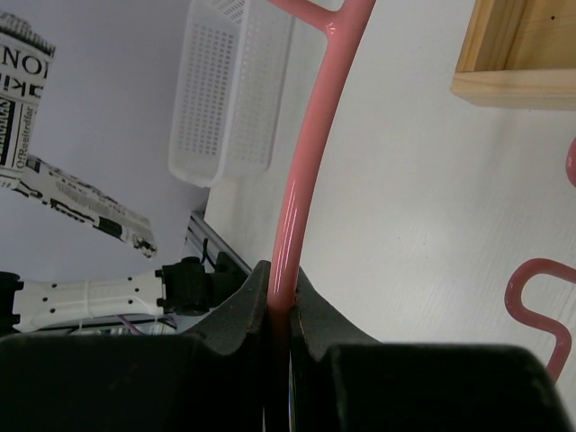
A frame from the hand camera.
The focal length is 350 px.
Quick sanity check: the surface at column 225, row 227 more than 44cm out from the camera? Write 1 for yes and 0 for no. 1
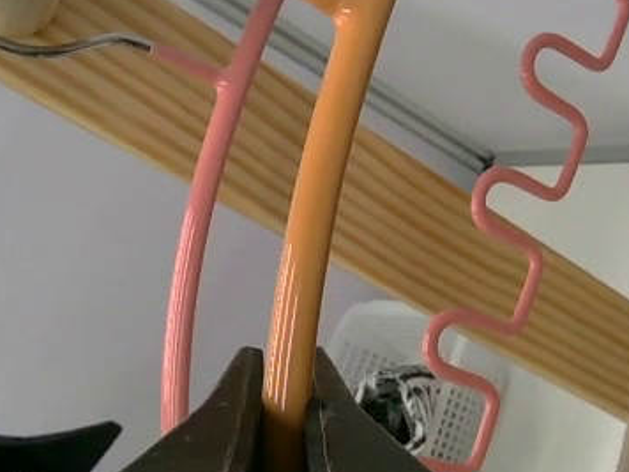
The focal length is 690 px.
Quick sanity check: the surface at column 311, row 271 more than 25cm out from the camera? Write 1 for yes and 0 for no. 0
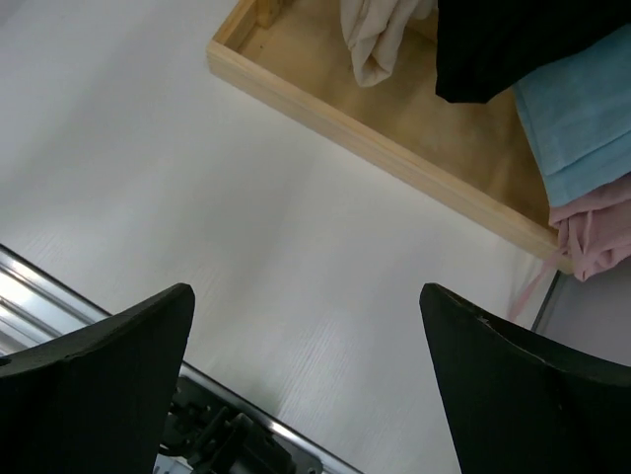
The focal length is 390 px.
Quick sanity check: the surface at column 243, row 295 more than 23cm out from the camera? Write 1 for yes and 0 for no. 1
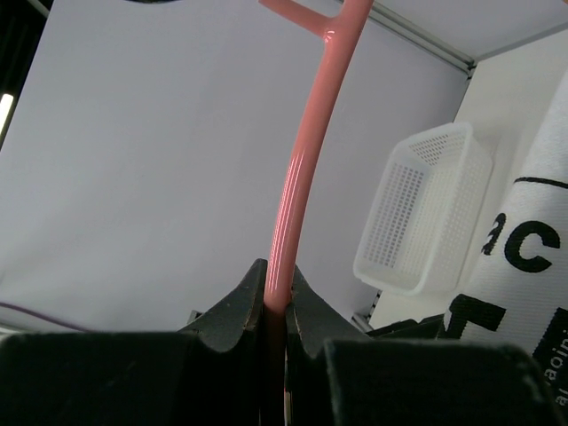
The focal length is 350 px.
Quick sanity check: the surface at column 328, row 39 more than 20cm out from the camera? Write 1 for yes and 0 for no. 0
